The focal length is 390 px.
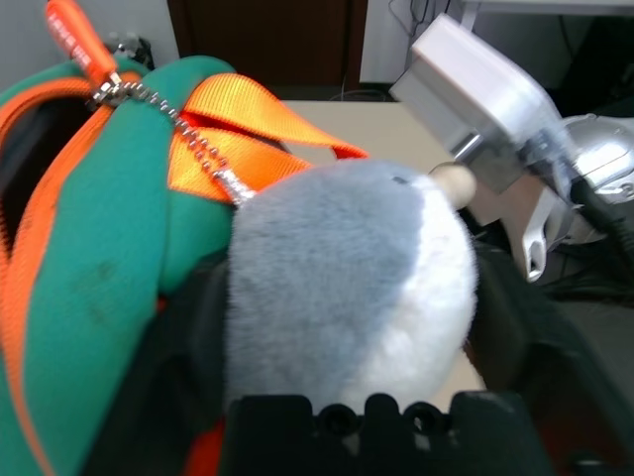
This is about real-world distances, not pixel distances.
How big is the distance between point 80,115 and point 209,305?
0.275 ft

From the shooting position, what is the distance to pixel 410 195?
93mm

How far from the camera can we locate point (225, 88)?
13.3cm

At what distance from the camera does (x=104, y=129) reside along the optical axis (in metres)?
0.114

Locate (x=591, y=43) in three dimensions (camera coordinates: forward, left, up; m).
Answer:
(1.911, -1.354, 0.989)

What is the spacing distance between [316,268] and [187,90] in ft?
0.270

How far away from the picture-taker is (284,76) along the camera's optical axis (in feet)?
6.670

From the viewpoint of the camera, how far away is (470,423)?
6.3 centimetres

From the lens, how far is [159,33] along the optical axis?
1932 millimetres

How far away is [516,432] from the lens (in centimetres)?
6.2

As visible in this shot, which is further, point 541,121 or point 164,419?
point 541,121

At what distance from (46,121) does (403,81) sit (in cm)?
11.1

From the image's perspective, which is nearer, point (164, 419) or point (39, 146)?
point (164, 419)

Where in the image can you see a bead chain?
[183,126]

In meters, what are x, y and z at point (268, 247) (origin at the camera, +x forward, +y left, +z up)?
(0.094, 0.012, -0.001)

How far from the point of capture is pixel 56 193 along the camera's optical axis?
9.9 cm

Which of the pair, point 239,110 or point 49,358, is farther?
point 239,110
